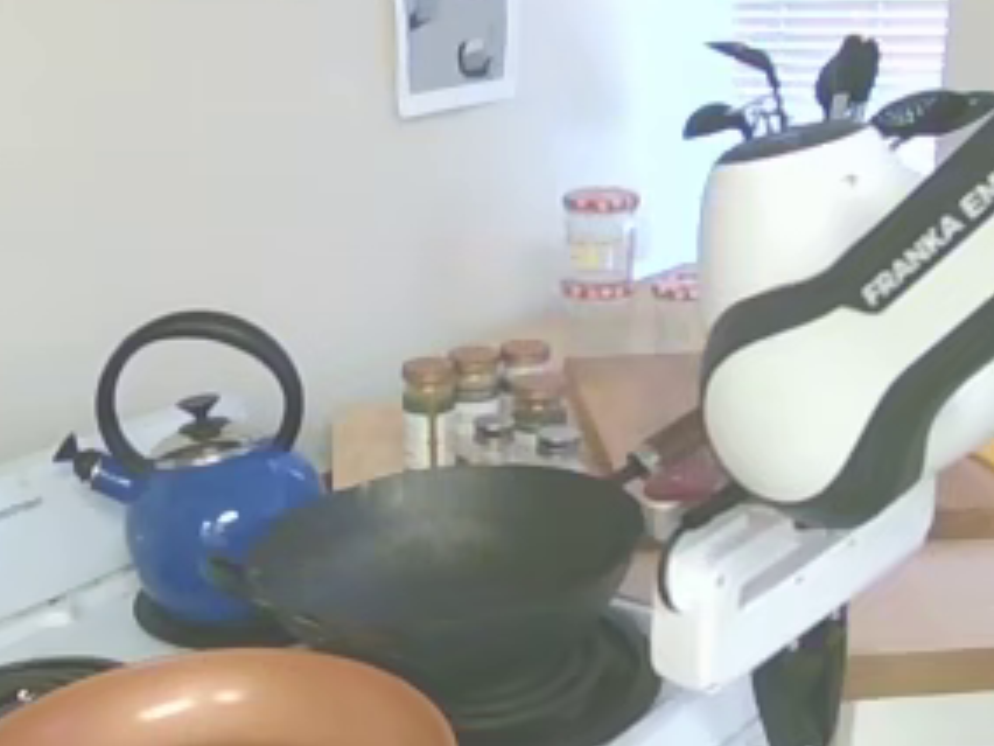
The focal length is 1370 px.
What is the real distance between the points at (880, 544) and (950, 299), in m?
0.296
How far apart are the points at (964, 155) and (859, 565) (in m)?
0.321
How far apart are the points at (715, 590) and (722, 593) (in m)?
0.006
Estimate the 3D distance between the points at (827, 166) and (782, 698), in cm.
29.4
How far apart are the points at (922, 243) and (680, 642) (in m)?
0.260
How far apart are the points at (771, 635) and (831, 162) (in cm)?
23.6
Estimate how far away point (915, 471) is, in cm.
52.0
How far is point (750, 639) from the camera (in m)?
0.683
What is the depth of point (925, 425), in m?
0.500
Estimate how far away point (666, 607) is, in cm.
67.3
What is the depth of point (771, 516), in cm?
67.4
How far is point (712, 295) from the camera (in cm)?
64.5
